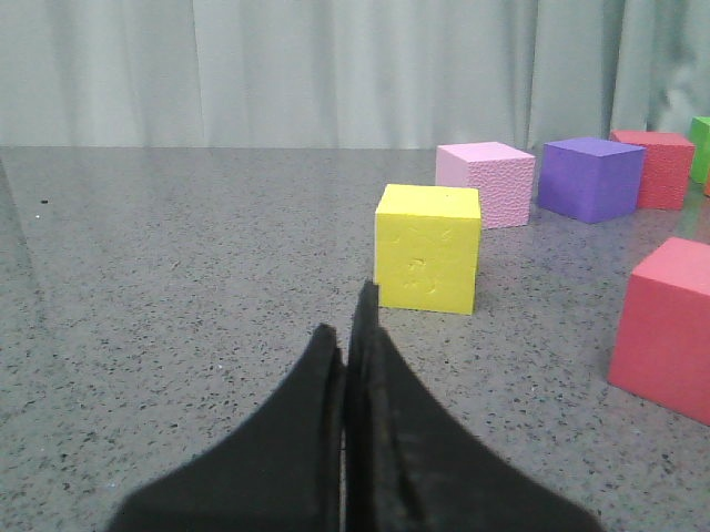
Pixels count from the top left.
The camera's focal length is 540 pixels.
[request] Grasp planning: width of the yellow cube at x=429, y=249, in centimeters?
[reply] about 6.0 cm
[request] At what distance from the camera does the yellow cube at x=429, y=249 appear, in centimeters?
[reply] about 31.7 cm
